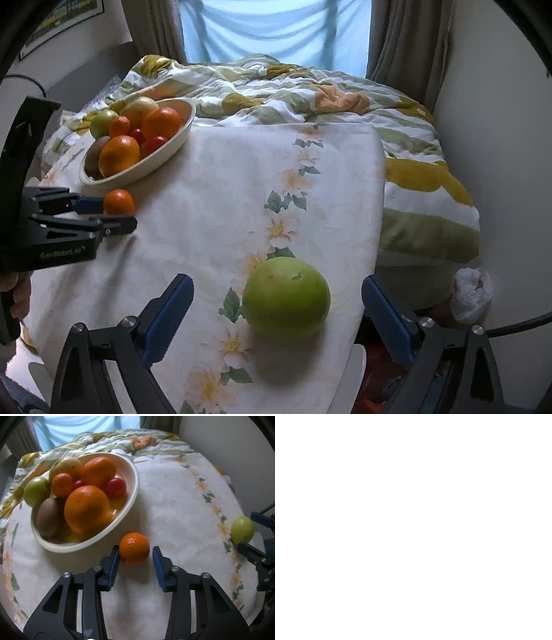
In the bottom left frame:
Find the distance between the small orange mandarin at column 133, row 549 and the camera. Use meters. 0.10 meters from the camera.
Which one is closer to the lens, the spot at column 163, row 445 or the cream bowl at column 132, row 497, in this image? Going with the cream bowl at column 132, row 497.
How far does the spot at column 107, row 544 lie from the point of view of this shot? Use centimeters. Depth: 13 centimeters.
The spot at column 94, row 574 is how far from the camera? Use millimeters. Roughly 69 millimeters from the viewpoint.
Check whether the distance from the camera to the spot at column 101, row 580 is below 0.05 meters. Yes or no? no
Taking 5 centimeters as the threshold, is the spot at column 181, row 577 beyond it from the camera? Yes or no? yes
